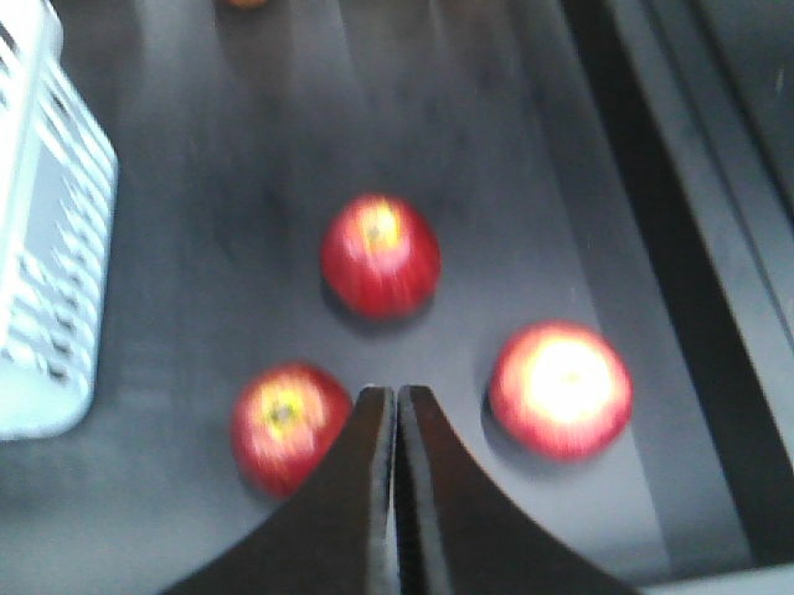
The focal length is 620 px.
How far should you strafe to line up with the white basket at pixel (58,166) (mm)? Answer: Roughly 193 mm left.
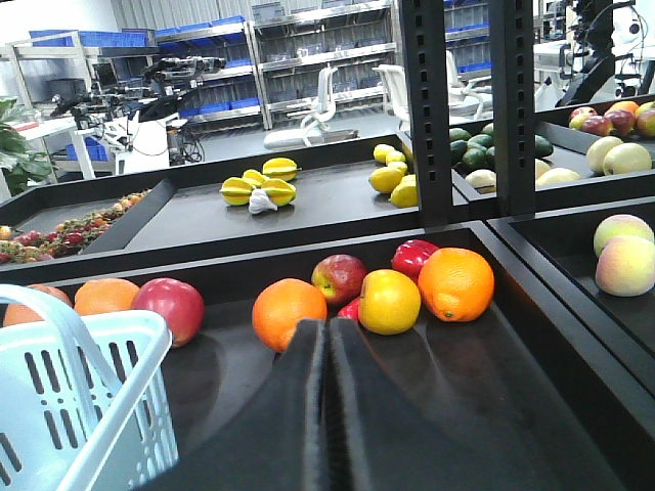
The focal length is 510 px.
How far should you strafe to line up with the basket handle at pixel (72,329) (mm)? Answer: Roughly 156 mm left.
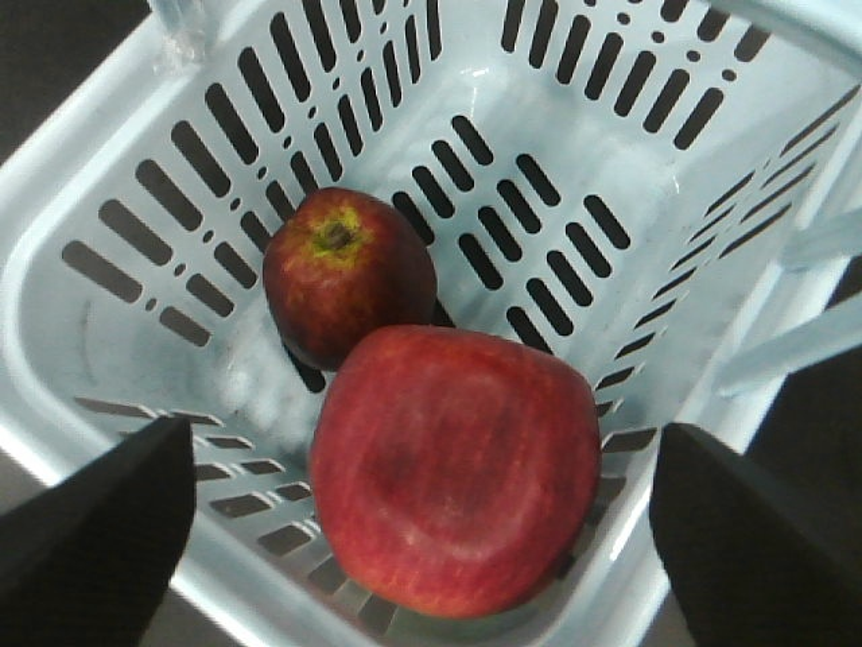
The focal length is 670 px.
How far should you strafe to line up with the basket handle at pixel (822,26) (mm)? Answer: Roughly 83 mm right.
